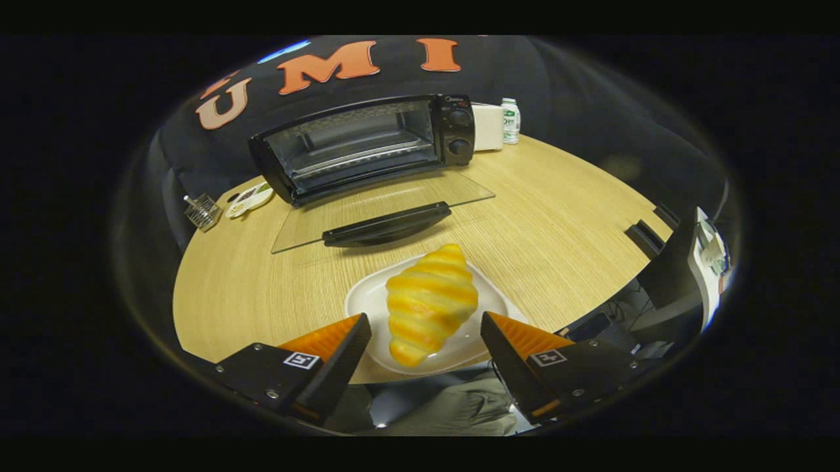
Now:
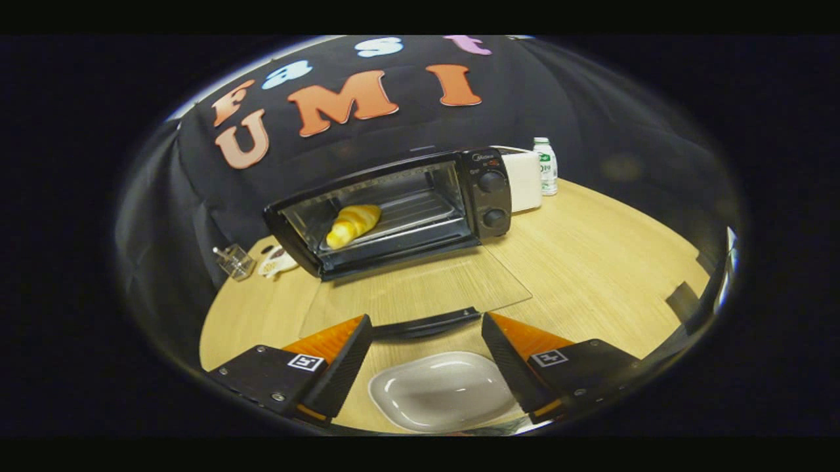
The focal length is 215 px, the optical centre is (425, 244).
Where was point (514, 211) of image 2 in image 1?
[477, 149]
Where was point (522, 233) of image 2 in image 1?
[483, 165]
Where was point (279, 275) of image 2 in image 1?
[247, 213]
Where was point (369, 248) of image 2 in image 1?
[341, 171]
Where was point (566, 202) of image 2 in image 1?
[525, 150]
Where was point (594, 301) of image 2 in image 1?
[550, 219]
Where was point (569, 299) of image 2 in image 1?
[527, 214]
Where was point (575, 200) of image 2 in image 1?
[535, 150]
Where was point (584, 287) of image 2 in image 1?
[540, 208]
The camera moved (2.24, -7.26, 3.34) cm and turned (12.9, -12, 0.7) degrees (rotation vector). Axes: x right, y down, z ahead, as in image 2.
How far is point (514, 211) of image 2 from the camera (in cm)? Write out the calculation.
In image 1: (477, 149)
Lens distortion: too large to triangulate
Estimated depth ≈ 42.7 cm
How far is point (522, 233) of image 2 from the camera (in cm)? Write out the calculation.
In image 1: (483, 165)
Lens distortion: too large to triangulate
Estimated depth ≈ 37.8 cm
